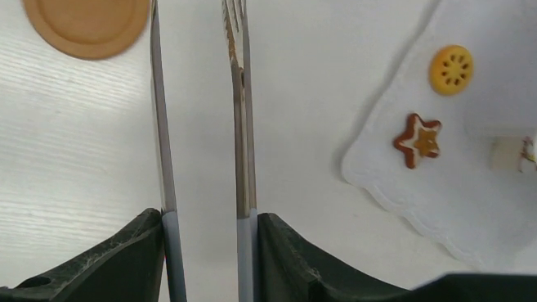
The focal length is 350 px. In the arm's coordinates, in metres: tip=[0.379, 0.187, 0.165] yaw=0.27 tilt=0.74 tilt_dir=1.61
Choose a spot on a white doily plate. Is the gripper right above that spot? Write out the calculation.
White doily plate: at (482, 210)
Going straight down, the gripper lands at: (176, 166)
Error right in the picture ≈ 0.319 m
Error up in the picture ≈ -0.054 m
Picture right, in the arm's axes = (cos(yaw), sin(yaw)) = (cos(0.27), sin(0.27)) = (0.964, 0.267)
Picture up, in the arm's axes = (-sin(yaw), cos(yaw)) = (-0.267, 0.964)
Move = error right × picture right + error up × picture up = 0.319 × (0.964, 0.267) + (-0.054) × (-0.267, 0.964) = (0.322, 0.033) m
Goal = tip + move = (0.379, 0.187) + (0.322, 0.033) = (0.701, 0.220) m
Length of the move = √(0.322² + 0.033²) = 0.324 m
Lined up (within 0.02 m)? 0.324 ≥ 0.02, so no
